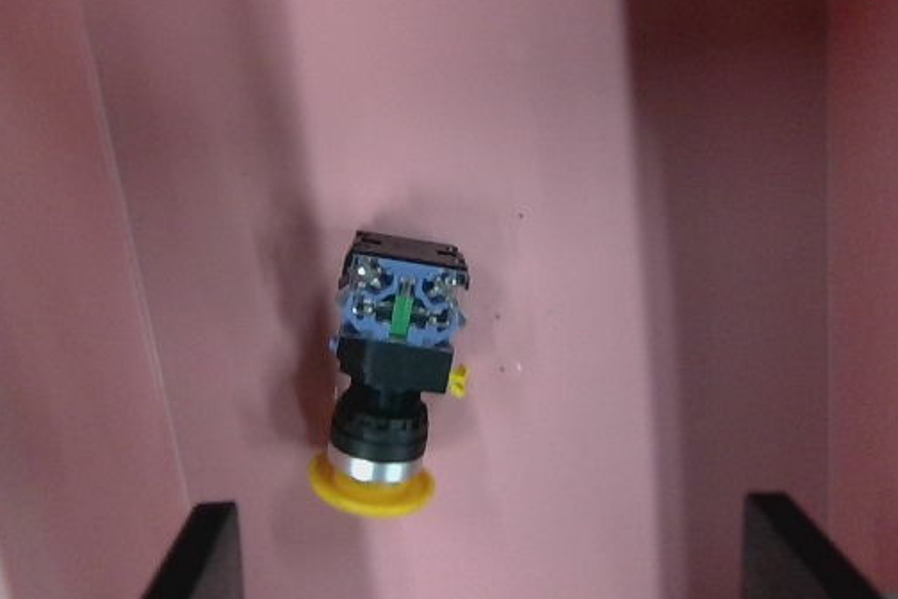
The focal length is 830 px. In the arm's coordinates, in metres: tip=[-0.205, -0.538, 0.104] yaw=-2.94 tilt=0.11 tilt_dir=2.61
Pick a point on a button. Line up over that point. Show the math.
Button: at (394, 377)
Spot straight below the gripper: (447, 376)
Error right in the image ≈ -0.015 m
Error up in the image ≈ 0.000 m
Image right, in the arm's axes = (cos(yaw), sin(yaw)) = (cos(-2.94), sin(-2.94)) = (-0.980, -0.200)
Image up, in the arm's axes = (-sin(yaw), cos(yaw)) = (0.200, -0.980)
Move = error right · image right + error up · image up = -0.015 · (-0.980, -0.200) + 0.000 · (0.200, -0.980) = (0.015, 0.003) m
Goal = tip + move = (-0.205, -0.538) + (0.015, 0.003) = (-0.190, -0.535) m
Distance to move = √(0.015² + 0.003²) = 0.015 m
Lined up to begin with (within 0.02 m)? 0.015 < 0.02, so yes
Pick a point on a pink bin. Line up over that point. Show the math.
Pink bin: at (29, 236)
Spot straight below the gripper: (447, 376)
Error right in the image ≈ -0.100 m
Error up in the image ≈ 0.050 m
Image right, in the arm's axes = (cos(yaw), sin(yaw)) = (cos(-2.94), sin(-2.94)) = (-0.980, -0.200)
Image up, in the arm's axes = (-sin(yaw), cos(yaw)) = (0.200, -0.980)
Move = error right · image right + error up · image up = -0.100 · (-0.980, -0.200) + 0.050 · (0.200, -0.980) = (0.108, -0.029) m
Goal = tip + move = (-0.205, -0.538) + (0.108, -0.029) = (-0.097, -0.567) m
Distance to move = √(0.108² + (-0.029)²) = 0.112 m
Lined up to begin with (within 0.02 m)? 0.112 ≥ 0.02, so no
